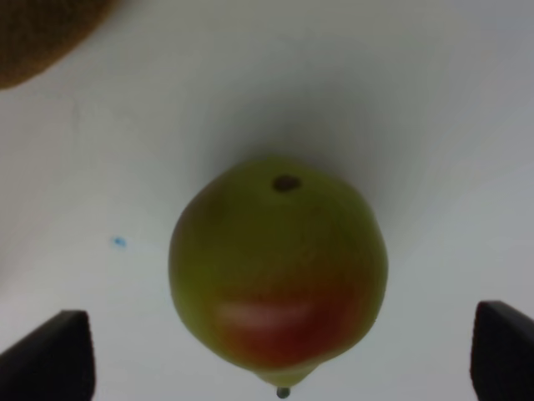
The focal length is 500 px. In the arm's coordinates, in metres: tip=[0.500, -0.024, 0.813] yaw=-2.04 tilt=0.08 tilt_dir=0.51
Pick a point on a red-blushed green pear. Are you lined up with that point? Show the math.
Red-blushed green pear: at (279, 259)
Going straight down, the gripper lands at: (287, 305)
Offset right in the picture ≈ -0.003 m
Offset up in the picture ≈ 0.010 m
Picture right, in the arm's axes = (cos(yaw), sin(yaw)) = (cos(-2.04), sin(-2.04)) = (-0.452, -0.892)
Picture up, in the arm's axes = (-sin(yaw), cos(yaw)) = (0.892, -0.452)
Move = offset right · picture right + offset up · picture up = -0.003 · (-0.452, -0.892) + 0.010 · (0.892, -0.452) = (0.010, -0.002) m
New position = tip + move = (0.500, -0.024) + (0.010, -0.002) = (0.510, -0.026) m
Length of the move = √(0.010² + (-0.002)²) = 0.010 m
Lined up (within 0.02 m)? 0.010 < 0.02, so yes
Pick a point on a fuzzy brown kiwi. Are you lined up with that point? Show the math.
Fuzzy brown kiwi: at (39, 29)
Going straight down, the gripper lands at: (287, 305)
Offset right in the picture ≈ -0.067 m
Offset up in the picture ≈ 0.067 m
Picture right, in the arm's axes = (cos(yaw), sin(yaw)) = (cos(-2.04), sin(-2.04)) = (-0.452, -0.892)
Picture up, in the arm's axes = (-sin(yaw), cos(yaw)) = (0.892, -0.452)
Move = offset right · picture right + offset up · picture up = -0.067 · (-0.452, -0.892) + 0.067 · (0.892, -0.452) = (0.090, 0.029) m
New position = tip + move = (0.500, -0.024) + (0.090, 0.029) = (0.590, 0.005) m
Length of the move = √(0.090² + 0.029²) = 0.095 m
Lined up (within 0.02 m)? 0.095 ≥ 0.02, so no
